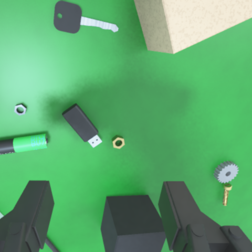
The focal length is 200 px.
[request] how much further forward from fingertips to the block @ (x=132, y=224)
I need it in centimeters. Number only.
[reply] 5.0
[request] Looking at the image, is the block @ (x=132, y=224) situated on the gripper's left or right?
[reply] right
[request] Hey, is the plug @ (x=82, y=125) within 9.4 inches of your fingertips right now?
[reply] Yes
